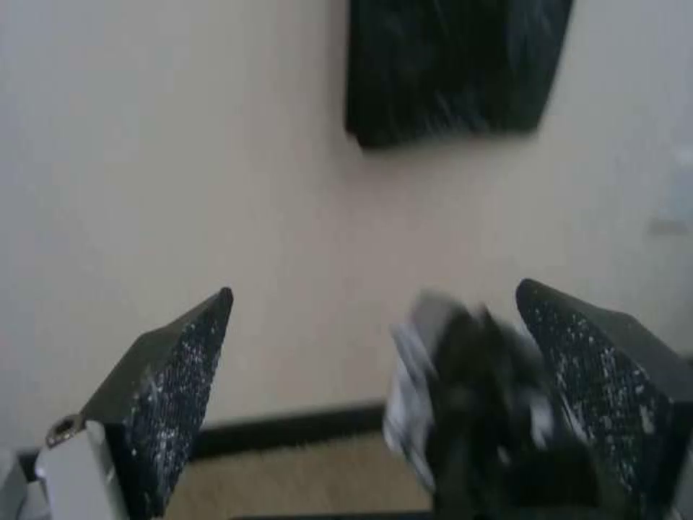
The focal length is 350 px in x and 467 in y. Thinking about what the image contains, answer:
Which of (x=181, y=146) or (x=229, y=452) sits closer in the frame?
(x=181, y=146)

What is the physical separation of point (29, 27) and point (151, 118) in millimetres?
96

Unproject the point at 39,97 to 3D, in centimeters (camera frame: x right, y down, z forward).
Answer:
(-26.5, -10.9, 30.0)

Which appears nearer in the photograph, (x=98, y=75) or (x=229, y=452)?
(x=98, y=75)

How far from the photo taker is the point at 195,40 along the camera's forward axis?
1.029 ft

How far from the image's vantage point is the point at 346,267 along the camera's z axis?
484 mm

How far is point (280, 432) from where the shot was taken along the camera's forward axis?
596 millimetres

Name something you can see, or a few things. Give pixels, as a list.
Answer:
- bag (476, 404)

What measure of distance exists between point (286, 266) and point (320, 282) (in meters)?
0.05

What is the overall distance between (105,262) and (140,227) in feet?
0.17

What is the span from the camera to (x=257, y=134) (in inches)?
14.36

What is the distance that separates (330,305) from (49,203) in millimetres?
323

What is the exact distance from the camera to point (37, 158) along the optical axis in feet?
1.05

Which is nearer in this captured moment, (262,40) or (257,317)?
(262,40)

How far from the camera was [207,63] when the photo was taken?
32.4 centimetres

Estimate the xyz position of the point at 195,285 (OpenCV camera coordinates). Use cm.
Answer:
(-17.9, 1.9, 41.9)

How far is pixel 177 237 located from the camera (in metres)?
0.39

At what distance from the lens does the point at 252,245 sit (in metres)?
0.42
